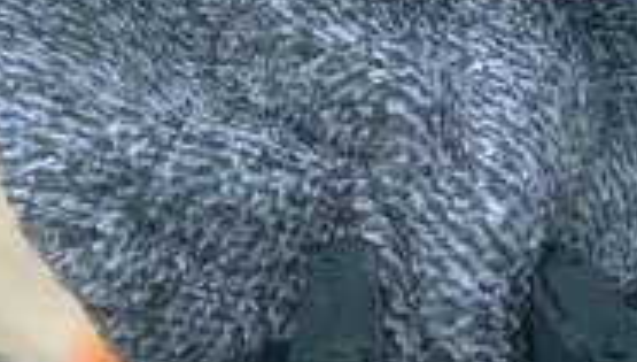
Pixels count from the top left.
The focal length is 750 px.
1. Give the depth of the surface at column 142, row 360 relative to the camera. Reply in plain English.
Roughly 9.4 centimeters.
2. Give the depth of the surface at column 29, row 12 relative to the camera. Reply in plain English.
Roughly 9.7 centimeters.
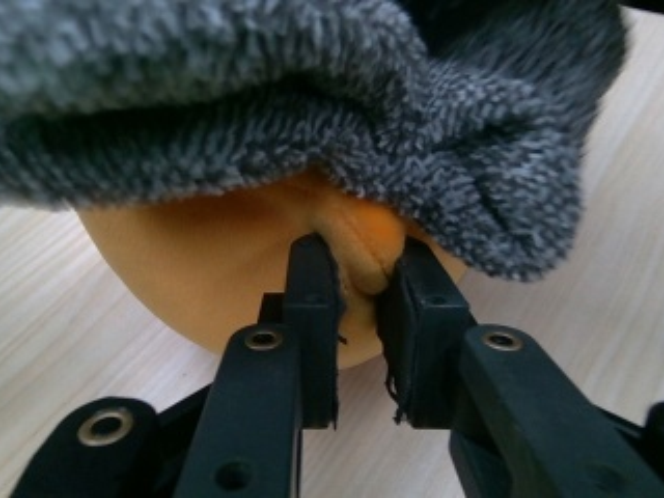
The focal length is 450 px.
3. Give the depth of the surface at column 347, row 411 relative to the camera. Reply in plain English.
Roughly 16.4 centimeters.
4. Give the depth of the surface at column 23, row 418 relative to the camera. Reply in plain English.
Roughly 16.7 centimeters.
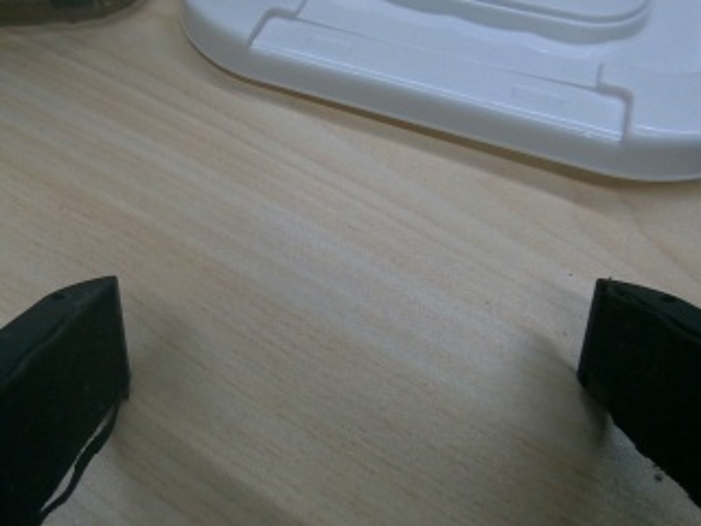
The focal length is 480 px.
5. Give the depth of the surface at column 261, row 257 relative to the camera. Reply in plain English.
Roughly 11.0 centimeters.
6. Give the depth of the surface at column 596, row 69 relative to the camera. Reply in plain English.
Roughly 12.3 centimeters.
